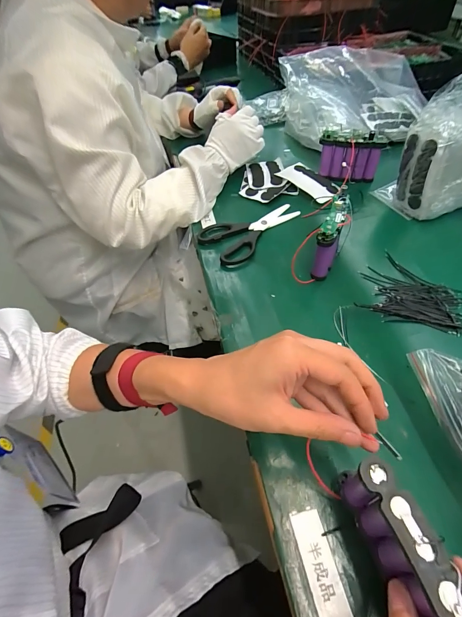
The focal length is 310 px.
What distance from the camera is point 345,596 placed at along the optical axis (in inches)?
9.93

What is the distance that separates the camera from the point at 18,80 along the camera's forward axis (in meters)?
0.419

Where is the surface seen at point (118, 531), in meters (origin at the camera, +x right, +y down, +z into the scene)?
(-0.155, 0.307, 0.443)

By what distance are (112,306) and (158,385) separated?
50.1 centimetres

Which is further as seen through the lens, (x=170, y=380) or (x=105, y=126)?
(x=105, y=126)

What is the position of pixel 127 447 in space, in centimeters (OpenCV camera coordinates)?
(-36.7, 48.9, 112.4)

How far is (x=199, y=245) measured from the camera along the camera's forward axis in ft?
1.716

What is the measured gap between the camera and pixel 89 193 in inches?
19.39

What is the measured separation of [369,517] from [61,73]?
0.631 metres

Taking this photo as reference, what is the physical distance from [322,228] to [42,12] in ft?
1.672

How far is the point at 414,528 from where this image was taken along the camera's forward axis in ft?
0.656

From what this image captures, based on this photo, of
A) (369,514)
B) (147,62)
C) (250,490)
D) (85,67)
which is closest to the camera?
(369,514)

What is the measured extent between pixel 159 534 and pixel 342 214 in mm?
498

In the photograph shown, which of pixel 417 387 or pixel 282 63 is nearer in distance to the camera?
pixel 417 387

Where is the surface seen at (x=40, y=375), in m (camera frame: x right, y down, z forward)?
(-0.201, 0.069, 0.332)

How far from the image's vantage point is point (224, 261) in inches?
18.96

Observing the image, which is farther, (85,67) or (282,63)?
(282,63)

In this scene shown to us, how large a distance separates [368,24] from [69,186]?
3.674ft

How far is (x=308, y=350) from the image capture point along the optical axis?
22.9 centimetres

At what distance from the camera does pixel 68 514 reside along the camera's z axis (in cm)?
46.0

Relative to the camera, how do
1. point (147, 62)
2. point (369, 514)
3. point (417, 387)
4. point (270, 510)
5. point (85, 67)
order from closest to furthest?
1. point (369, 514)
2. point (270, 510)
3. point (417, 387)
4. point (85, 67)
5. point (147, 62)

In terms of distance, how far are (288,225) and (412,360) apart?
321 mm

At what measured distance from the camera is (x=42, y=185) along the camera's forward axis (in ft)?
1.735
